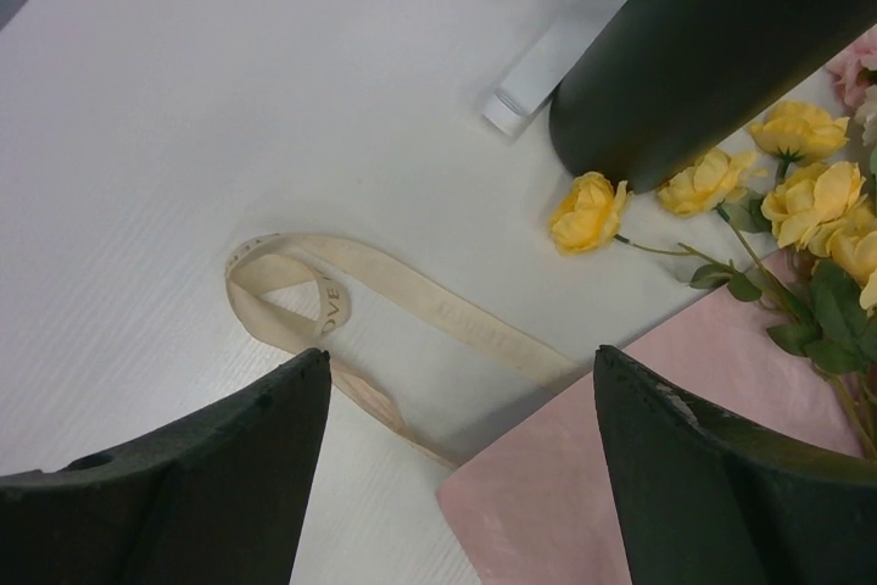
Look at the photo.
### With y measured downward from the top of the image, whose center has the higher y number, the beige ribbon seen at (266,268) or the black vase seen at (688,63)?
The beige ribbon.

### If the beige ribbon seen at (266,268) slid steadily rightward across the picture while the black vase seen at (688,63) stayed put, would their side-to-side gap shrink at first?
Yes.

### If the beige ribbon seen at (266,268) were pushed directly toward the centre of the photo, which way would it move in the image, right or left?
Right.

